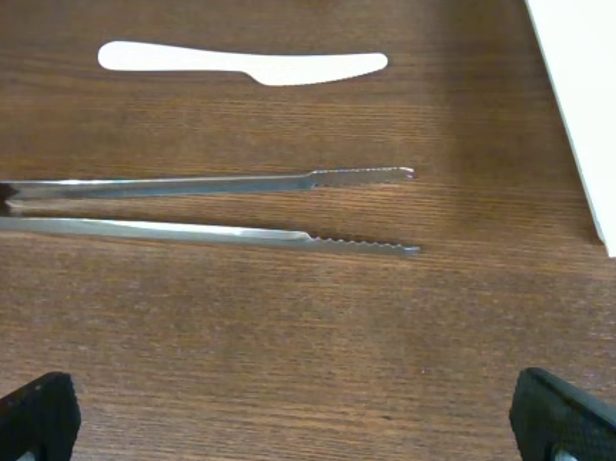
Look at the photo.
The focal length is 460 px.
[request] What's the distance between the gripper's fingertips and the pale plastic knife @ (128, 56)?
[reply] ~261 millimeters.
